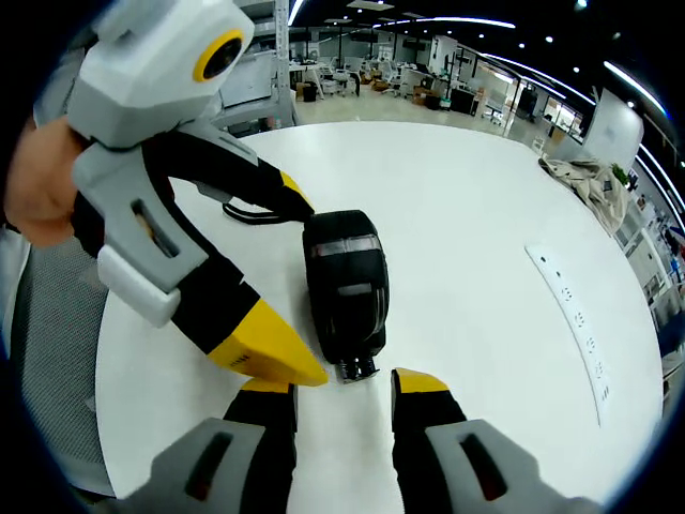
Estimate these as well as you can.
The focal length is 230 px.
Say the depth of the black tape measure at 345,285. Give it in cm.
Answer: 11.4
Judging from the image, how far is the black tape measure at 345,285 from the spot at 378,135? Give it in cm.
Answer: 42.5
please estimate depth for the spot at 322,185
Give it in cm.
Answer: 29.5
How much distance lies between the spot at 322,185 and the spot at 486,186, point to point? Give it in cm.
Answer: 28.0
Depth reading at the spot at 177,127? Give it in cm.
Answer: 8.1
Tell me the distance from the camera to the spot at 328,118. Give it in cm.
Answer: 259.2
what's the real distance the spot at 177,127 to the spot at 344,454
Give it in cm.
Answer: 23.0
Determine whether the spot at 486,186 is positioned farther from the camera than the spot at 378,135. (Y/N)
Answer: N.
